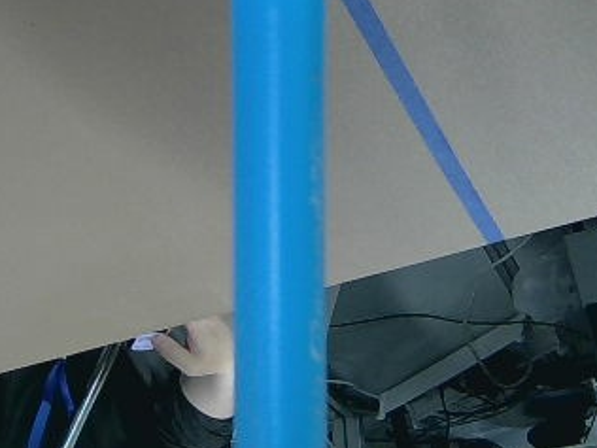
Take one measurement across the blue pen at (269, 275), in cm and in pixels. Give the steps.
Actual size ≈ 1.2 cm
Opposite edges: (235, 275), (324, 275)
Apparent size = 324 - 235 = 89 px
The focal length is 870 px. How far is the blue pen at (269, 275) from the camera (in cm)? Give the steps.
Depth = focal length · actual size / apparent size = 870 · 1.2 / 89 = 11.7 cm
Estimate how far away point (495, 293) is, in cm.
195.3
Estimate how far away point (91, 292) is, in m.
0.564
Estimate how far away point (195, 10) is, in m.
0.377
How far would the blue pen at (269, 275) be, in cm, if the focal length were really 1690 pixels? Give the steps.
Depth = focal length · actual size / apparent size = 1690 · 1.2 / 89 = 22.8 cm
